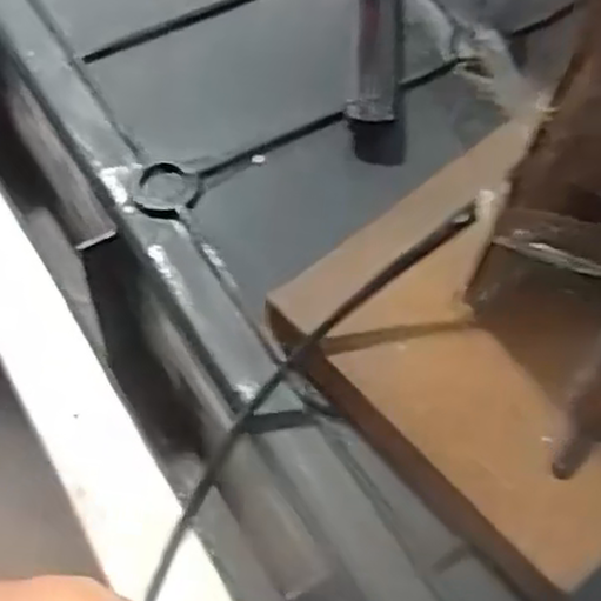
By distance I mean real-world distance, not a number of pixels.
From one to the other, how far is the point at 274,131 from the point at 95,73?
0.065m

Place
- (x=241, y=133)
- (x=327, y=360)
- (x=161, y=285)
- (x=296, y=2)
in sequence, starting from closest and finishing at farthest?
(x=327, y=360) < (x=161, y=285) < (x=241, y=133) < (x=296, y=2)

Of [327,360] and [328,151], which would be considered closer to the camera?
[327,360]

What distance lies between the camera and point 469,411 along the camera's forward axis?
22.6cm

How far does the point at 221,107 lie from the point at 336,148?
0.134 feet

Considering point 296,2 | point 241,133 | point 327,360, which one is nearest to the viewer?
point 327,360

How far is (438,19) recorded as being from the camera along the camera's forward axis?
0.324 meters

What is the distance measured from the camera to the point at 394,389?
22.8 centimetres

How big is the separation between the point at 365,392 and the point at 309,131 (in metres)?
0.101

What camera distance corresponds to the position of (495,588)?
0.720 feet

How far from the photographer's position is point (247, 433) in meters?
0.243

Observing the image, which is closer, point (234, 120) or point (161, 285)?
point (161, 285)

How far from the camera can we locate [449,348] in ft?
0.770

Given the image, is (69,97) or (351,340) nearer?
(351,340)

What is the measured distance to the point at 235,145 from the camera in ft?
0.949

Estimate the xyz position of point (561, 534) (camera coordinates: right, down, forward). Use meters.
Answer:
(0.058, 0.053, 0.210)

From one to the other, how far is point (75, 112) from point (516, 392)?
0.165 m

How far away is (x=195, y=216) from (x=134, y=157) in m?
0.031

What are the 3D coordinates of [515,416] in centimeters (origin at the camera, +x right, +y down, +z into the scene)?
(5.2, 2.8, 22.6)

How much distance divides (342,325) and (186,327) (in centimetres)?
5.2

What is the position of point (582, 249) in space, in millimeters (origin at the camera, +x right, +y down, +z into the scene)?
(64, -12, 216)

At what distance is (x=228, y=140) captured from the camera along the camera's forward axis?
0.290 meters

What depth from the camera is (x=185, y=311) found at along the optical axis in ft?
0.864
